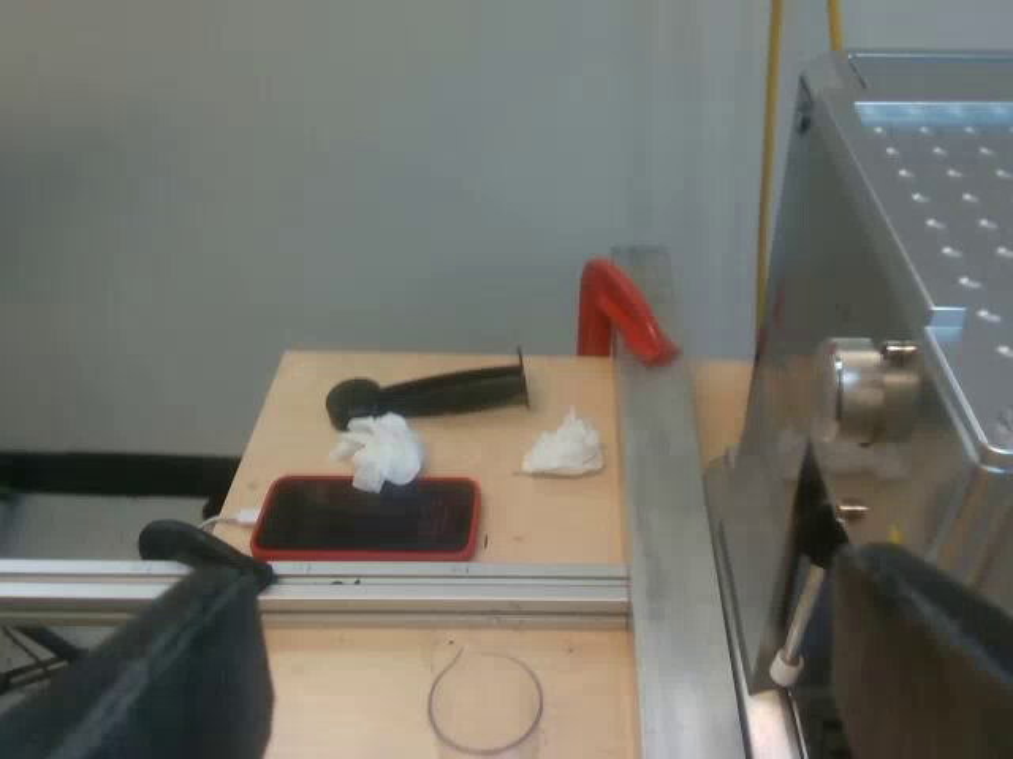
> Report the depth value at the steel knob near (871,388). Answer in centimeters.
30.4 centimeters.
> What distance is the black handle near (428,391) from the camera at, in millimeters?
719 millimeters.
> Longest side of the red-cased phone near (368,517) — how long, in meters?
0.147 meters.
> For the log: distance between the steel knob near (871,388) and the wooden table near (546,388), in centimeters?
45.6 centimeters.
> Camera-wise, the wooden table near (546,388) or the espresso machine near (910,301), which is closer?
The espresso machine.
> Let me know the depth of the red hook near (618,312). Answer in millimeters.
718 millimeters.
